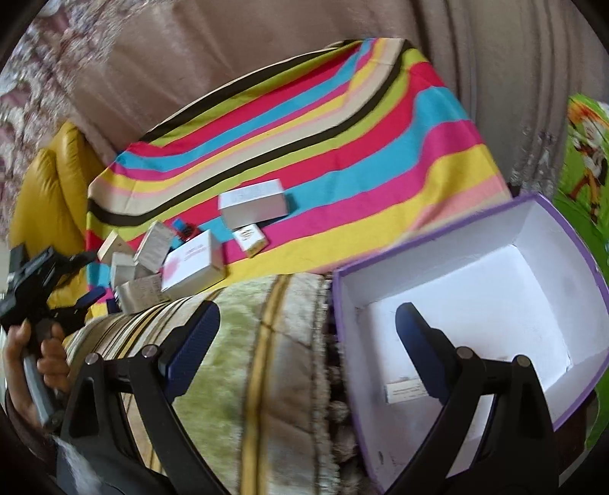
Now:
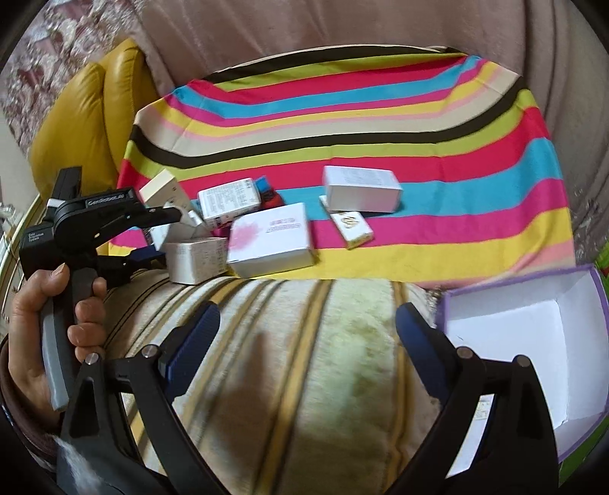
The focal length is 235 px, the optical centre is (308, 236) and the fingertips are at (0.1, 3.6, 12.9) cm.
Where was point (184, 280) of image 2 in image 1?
[131, 311]
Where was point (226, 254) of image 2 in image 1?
[161, 285]
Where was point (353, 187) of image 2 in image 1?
[238, 205]
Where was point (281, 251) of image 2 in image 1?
[193, 273]
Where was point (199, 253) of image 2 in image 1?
[136, 288]
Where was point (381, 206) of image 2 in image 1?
[274, 212]
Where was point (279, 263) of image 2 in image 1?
[199, 282]
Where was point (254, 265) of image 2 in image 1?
[181, 289]
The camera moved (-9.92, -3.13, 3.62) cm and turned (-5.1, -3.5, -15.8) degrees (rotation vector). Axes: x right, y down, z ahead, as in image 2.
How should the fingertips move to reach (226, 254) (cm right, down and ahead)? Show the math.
Same point in image 1: (161, 285)
Lens distortion: too large to triangulate
Estimated depth ≈ 25.5 cm
Right of the camera ≈ -9.4 cm
Down from the camera ≈ 2.0 cm
Offset = (right, down, depth) − fingertips = (-9.4, 2.0, 25.5) − (0.1, 3.6, 12.9) = (-9.5, -1.6, 12.6) cm
Between the fingers? no
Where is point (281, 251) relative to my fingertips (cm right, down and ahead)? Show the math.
Same point in image 1: (193, 273)
Lens distortion: too large to triangulate
Estimated depth ≈ 22.7 cm
Right of the camera = (x − centre x) × depth / focal length = (281 − 308) × 22.7 / 235 = -2.6 cm
Down from the camera = (y − centre y) × depth / focal length = (251 − 236) × 22.7 / 235 = 1.4 cm
Offset = (right, down, depth) − fingertips = (-2.6, 1.4, 22.7) − (0.1, 3.6, 12.9) = (-2.7, -2.2, 9.8) cm
Between the fingers? no
